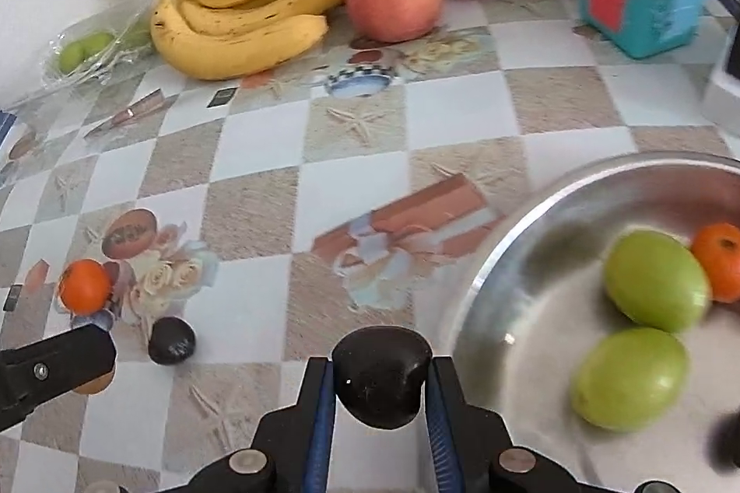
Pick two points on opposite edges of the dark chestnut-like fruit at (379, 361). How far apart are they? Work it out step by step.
Real size ≈ 2.6 cm
Endpoints: (367, 425), (387, 326)
Size in pixels = √((387 - 367)² + (425 - 326)²) = 101 px
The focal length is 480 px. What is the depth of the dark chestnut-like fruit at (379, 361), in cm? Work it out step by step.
Depth = focal length × real size / size in pixels = 480 × 2.6 / 101 = 12.4 cm
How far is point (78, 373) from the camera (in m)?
0.123
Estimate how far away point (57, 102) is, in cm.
46.5
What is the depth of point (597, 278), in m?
0.206
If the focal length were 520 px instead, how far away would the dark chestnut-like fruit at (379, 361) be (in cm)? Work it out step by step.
Depth = focal length × real size / size in pixels = 520 × 2.6 / 101 = 13.4 cm
